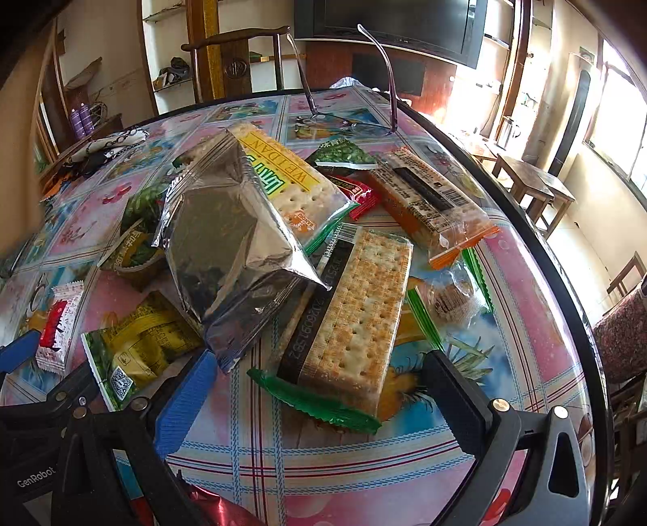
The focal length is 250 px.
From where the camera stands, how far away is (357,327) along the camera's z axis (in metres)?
0.10

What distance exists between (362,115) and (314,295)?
1.062 ft

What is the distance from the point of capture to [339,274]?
12.1 centimetres

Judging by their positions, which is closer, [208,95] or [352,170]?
[352,170]

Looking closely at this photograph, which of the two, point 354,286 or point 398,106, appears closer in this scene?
point 354,286

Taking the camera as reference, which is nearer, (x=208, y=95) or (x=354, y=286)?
(x=354, y=286)

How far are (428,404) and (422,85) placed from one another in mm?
1897

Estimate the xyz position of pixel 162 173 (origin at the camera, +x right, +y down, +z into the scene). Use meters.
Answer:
(-0.183, -0.123, 0.228)

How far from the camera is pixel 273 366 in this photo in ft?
0.32

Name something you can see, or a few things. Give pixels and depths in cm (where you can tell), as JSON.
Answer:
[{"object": "yellow-green packet", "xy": [137, 344], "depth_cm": 9.9}, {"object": "orange-edged pack", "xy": [428, 202], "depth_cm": 15.2}, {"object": "yellow WEIDAN cracker pack", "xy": [282, 178], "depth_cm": 12.9}, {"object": "TV", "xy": [387, 24]}, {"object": "silver bag", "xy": [230, 251], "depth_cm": 10.0}]

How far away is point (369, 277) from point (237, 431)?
0.316 ft

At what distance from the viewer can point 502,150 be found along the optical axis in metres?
1.40

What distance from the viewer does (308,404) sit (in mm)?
90

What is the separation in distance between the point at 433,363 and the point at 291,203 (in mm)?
104

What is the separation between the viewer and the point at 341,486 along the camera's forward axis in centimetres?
7.7

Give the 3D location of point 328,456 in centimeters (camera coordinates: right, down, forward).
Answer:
(0.4, 7.6, 8.6)

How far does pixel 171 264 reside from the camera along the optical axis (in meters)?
0.11

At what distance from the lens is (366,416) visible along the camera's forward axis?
0.09 m
